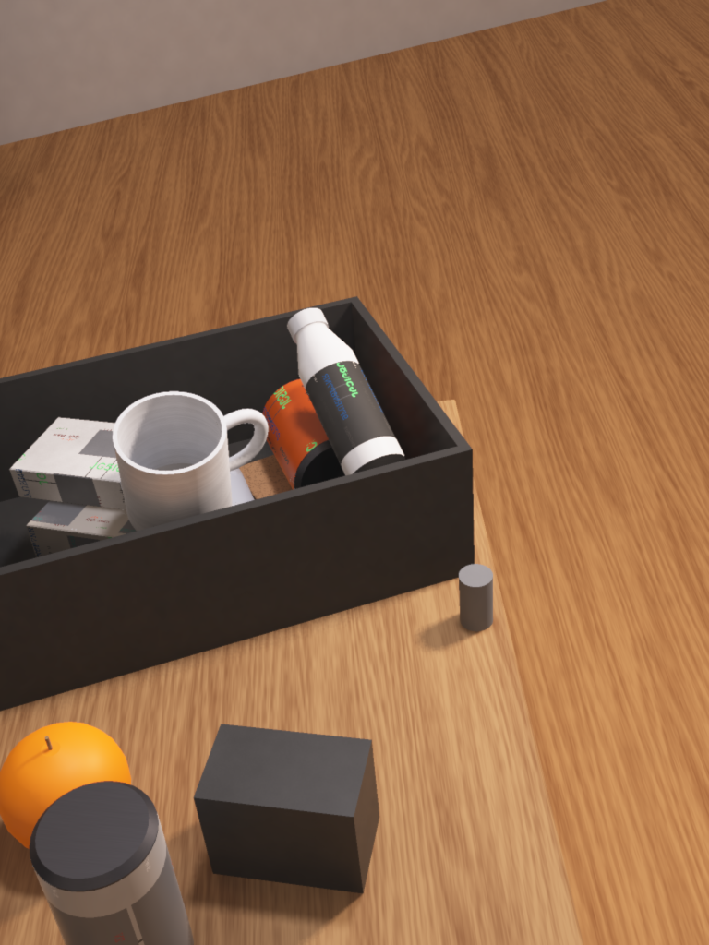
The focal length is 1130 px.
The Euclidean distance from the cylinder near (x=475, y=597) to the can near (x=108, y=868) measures 35.1 centimetres.
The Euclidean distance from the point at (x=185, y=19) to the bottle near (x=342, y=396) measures 316.5 centimetres.
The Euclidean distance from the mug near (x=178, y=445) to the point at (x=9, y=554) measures 20.8 centimetres.
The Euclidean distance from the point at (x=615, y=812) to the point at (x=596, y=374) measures 103.6 centimetres.
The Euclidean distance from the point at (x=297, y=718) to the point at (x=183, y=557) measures 13.7 centimetres.
